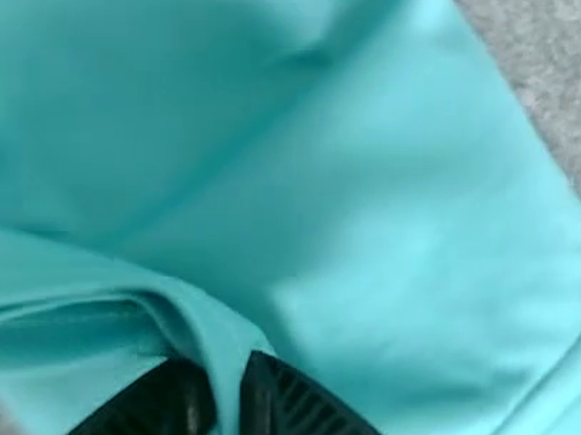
Taking the point at 369,428 as the reference, how far behind it is the point at 480,106 in depth? (Unit: inches)

2.2 in

I need the actual distance from the point at 369,428 to the teal shirt located at 270,139, not the on-screen one. (Unit: inches)

2.9 in

Guess how far the teal shirt located at 270,139 is from the lens. (Unit: inches)

5.9 in

need distance the point at 480,106 to the point at 511,204
(Unit: inches)

1.0 in

